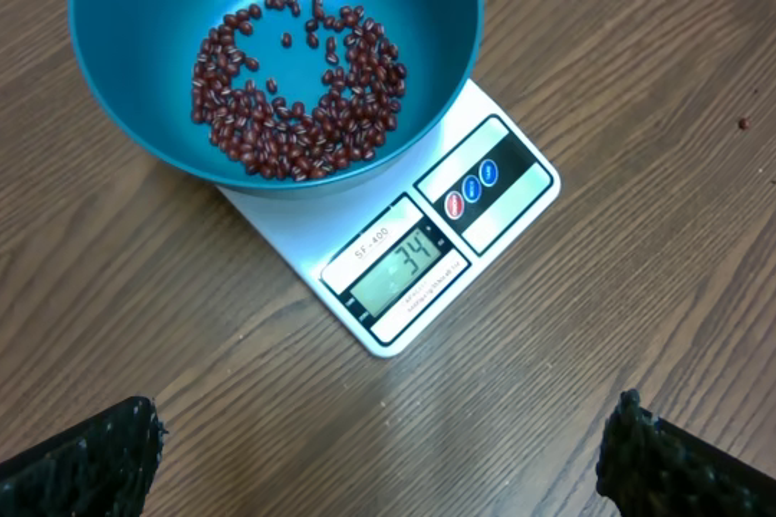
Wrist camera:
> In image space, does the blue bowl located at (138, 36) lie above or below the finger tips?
The blue bowl located at (138, 36) appears above the finger tips in the 2D image.
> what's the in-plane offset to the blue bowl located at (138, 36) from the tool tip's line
Jog 4.6 inches left and 2.8 inches up.
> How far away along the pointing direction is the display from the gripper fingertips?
6.4 inches forward.
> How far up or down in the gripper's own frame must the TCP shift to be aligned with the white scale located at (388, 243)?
Go 1.3 inches down.
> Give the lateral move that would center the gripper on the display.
About 0.6 inches right.
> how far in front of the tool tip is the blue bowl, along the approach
Around 6.6 inches forward.
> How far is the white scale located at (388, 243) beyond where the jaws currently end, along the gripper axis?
Roughly 6.5 inches.
